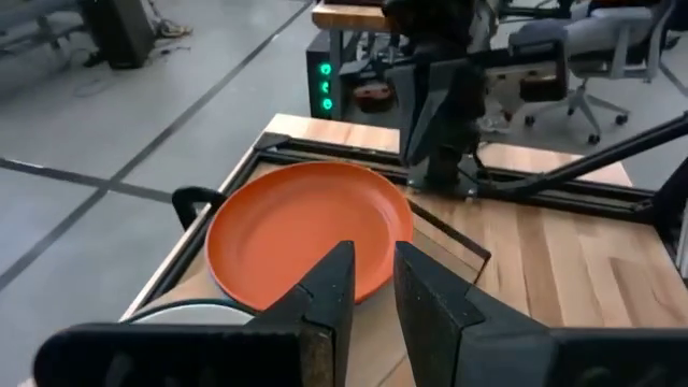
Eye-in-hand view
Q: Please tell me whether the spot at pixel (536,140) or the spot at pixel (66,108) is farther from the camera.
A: The spot at pixel (66,108).
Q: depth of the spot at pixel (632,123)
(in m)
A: 2.18 m.
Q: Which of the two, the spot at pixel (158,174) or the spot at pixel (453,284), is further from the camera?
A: The spot at pixel (158,174).
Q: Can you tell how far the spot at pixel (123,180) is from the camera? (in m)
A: 1.92 m.
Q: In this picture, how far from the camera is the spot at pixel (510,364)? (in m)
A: 0.05 m.
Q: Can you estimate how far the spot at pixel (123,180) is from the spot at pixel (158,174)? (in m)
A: 0.19 m.
